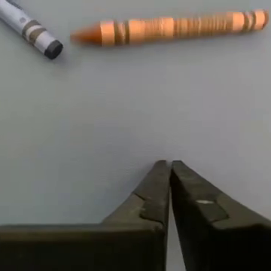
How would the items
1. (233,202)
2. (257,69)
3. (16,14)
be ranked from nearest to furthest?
(233,202)
(16,14)
(257,69)

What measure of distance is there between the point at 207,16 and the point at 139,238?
0.105m

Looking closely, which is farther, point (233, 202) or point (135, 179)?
point (135, 179)

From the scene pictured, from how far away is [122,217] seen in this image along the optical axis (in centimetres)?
6.1

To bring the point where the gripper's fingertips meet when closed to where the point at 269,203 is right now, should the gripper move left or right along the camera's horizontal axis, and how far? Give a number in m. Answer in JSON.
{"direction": "right", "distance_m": 0.050}

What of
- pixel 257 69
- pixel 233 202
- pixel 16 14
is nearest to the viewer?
pixel 233 202

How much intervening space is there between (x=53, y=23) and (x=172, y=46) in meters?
0.051

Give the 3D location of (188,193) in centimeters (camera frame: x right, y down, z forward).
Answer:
(1.6, 1.8, 7.4)

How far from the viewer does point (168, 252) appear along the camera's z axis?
0.339 feet

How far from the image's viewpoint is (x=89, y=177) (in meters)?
0.100

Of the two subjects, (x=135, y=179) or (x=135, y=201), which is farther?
(x=135, y=179)

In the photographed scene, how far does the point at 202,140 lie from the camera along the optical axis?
0.355 ft

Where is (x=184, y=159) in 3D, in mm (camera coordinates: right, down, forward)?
(22, 10, 107)

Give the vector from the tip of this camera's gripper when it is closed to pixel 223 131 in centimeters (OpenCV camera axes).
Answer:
(2.6, -2.0, 0.1)

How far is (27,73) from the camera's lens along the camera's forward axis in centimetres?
9.7

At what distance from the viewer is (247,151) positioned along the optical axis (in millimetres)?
112

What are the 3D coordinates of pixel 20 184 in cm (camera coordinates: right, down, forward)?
(-4.4, 1.9, 9.5)

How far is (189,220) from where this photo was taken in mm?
75

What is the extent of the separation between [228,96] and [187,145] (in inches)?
1.19

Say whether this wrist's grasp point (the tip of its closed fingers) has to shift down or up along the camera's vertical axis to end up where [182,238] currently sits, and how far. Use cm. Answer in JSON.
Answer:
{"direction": "down", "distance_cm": 1.7}

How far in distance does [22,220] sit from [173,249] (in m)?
0.063

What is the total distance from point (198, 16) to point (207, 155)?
6.3 centimetres

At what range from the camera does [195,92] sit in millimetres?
109

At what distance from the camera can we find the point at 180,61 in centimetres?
10.8

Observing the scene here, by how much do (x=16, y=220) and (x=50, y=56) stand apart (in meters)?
0.064

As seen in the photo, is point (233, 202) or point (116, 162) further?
point (116, 162)

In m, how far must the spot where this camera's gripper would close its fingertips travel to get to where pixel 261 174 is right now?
0.046
